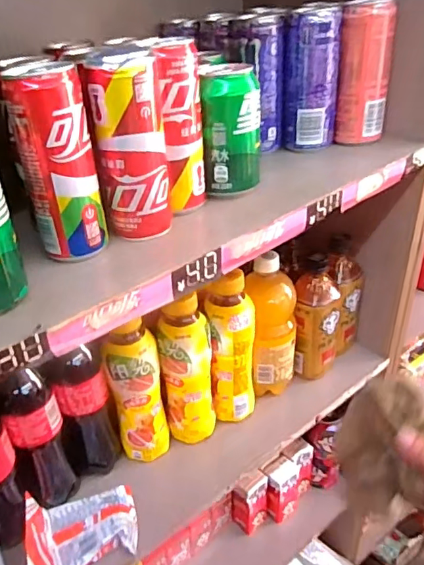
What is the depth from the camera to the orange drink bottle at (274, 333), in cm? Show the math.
Opposite edges: (267, 252), (279, 394)
True size parallel to the image plane ≈ 19.2 cm
Size in the image = √((279 - 267)² + (394 - 252)²) = 143 px
Focal length ≈ 490 px
Depth = focal length · true size / size in the image = 490 · 19.2 / 143 = 65.8 cm
